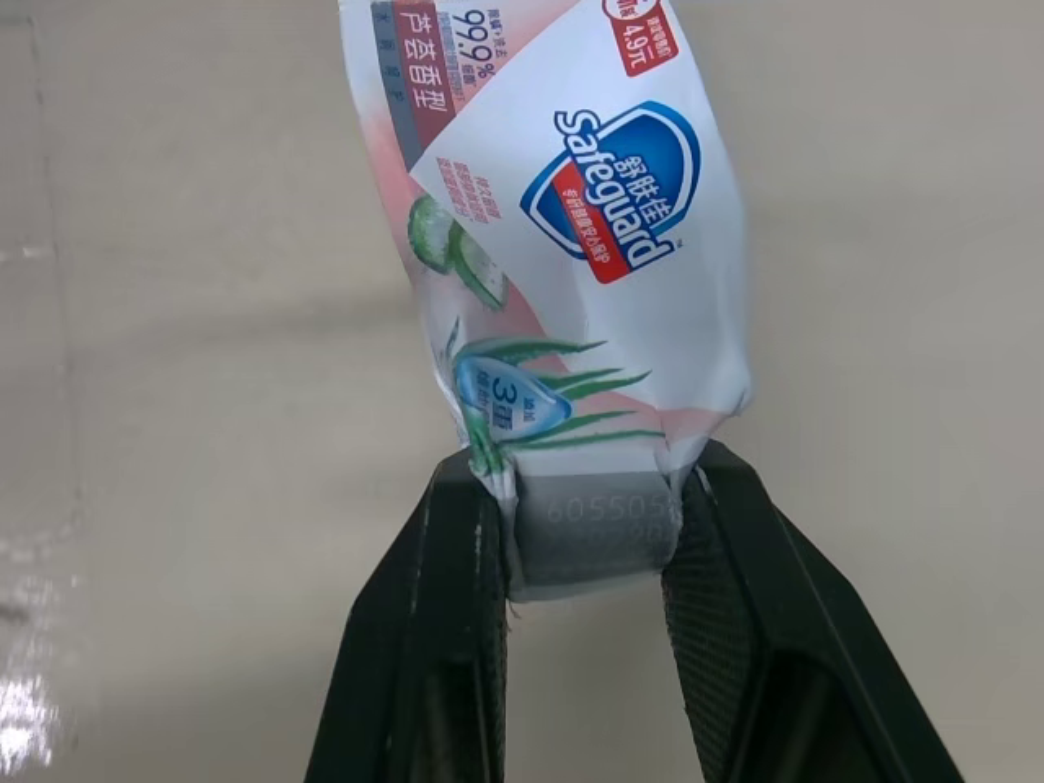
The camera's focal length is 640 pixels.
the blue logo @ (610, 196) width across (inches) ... 0.9
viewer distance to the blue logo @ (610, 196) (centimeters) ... 9.7
